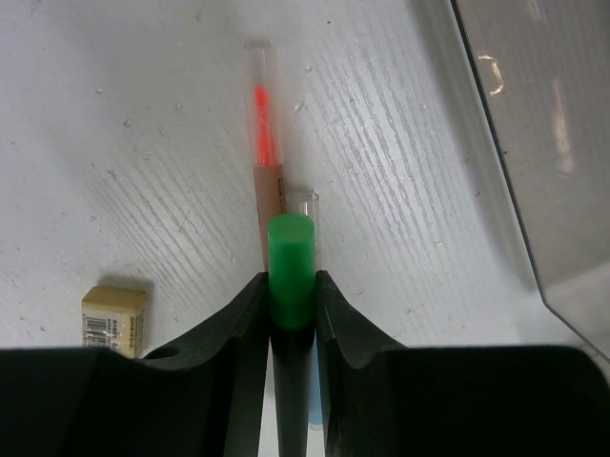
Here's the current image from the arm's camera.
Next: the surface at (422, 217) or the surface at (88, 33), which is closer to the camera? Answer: the surface at (88, 33)
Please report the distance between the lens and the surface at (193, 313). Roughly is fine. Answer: 6 in
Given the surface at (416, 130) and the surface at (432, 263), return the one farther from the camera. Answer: the surface at (432, 263)
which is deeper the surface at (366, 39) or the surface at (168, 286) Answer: the surface at (168, 286)
